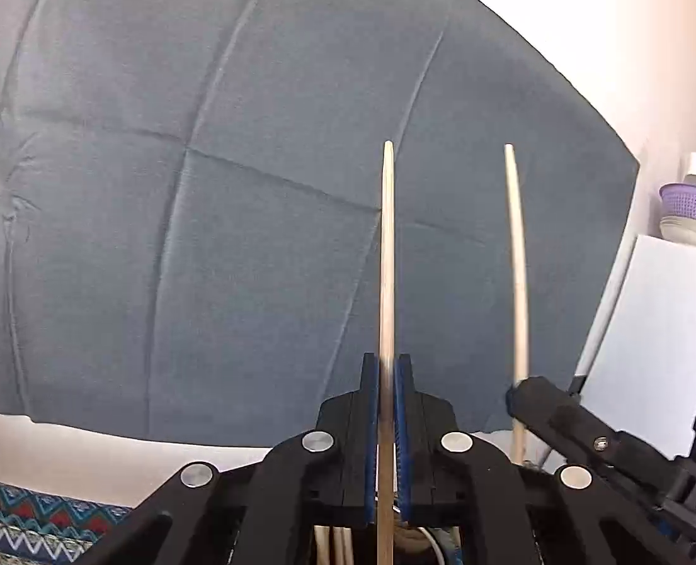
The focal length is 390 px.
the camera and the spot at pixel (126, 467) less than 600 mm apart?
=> yes
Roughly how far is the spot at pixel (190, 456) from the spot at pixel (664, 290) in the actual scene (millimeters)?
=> 901
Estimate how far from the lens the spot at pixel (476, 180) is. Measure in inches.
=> 17.7
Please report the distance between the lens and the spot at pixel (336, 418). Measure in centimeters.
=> 9.3
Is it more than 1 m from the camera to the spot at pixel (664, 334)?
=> no
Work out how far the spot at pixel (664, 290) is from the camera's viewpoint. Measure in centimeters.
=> 62.2
